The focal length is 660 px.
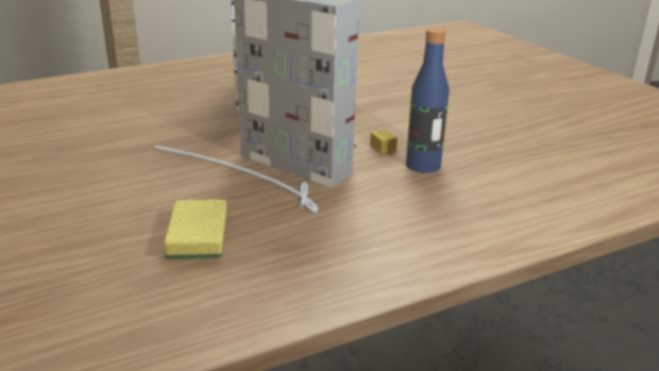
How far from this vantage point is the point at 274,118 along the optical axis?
1067 mm

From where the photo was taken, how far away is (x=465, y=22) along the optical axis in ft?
6.456

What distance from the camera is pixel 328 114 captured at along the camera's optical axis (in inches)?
39.28

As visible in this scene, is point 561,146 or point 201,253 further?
point 561,146

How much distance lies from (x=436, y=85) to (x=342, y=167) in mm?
193

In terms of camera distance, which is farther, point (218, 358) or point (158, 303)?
point (158, 303)

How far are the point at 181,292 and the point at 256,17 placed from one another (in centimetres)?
44.3

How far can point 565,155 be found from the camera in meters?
1.173

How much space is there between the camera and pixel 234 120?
1287 millimetres

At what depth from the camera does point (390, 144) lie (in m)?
1.160

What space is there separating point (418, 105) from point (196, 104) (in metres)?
0.515

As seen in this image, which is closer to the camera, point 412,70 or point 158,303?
point 158,303

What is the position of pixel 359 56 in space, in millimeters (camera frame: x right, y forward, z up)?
(75, 1661, 322)

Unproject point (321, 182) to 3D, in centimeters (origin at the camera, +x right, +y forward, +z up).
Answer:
(-1.3, 106.0, 0.5)

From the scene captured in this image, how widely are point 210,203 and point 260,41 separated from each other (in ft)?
0.874

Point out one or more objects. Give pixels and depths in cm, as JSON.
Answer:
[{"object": "sponge", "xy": [196, 230], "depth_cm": 88.5}, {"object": "box", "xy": [297, 79], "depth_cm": 100.8}, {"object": "block", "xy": [383, 141], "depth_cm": 115.1}]

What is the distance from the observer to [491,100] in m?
1.406

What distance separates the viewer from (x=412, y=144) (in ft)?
3.574
